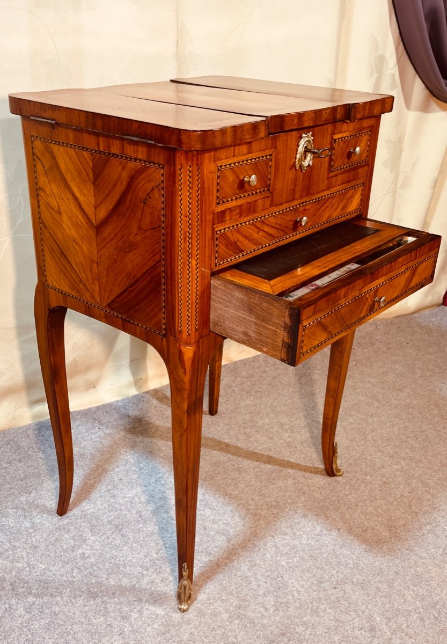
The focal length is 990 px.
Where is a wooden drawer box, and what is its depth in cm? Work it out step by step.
Pixel: (320, 286)
Opposite edges: (210, 325), (440, 240)
Size in pixels = √((440 − 210)² + (325 − 240)²) = 245 px
Actual size ≈ 38.5 cm
Depth = focal length × actual size ÷ size in pixels = 990 × 38.5 ÷ 245 = 155.6 cm
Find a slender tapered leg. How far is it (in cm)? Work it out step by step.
Pixel: (185, 448)
Opposite edges: (183, 611), (187, 346)
Size in pixels = √((187 − 183)² + (611 − 346)²) = 265 px
Actual size ≈ 43.0 cm
Depth = focal length × actual size ÷ size in pixels = 990 × 43.0 ÷ 265 = 160.6 cm
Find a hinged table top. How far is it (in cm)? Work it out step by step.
Pixel: (200, 109)
Opposite edges: (12, 109), (391, 107)
Size in pixels = √((391 − 12)² + (109 − 107)²) = 379 px
Actual size ≈ 61.1 cm
Depth = focal length × actual size ÷ size in pixels = 990 × 61.1 ÷ 379 = 159.6 cm
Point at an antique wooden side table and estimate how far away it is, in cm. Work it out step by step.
Pixel: (211, 239)
Opposite edges: (41, 266), (438, 239)
Size in pixels = √((438 − 41)² + (266 − 239)²) = 398 px
Actual size ≈ 63.9 cm
Depth = focal length × actual size ÷ size in pixels = 990 × 63.9 ÷ 398 = 158.9 cm
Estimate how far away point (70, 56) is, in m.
2.014
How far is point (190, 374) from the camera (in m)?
1.558
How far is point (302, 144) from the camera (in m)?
1.614
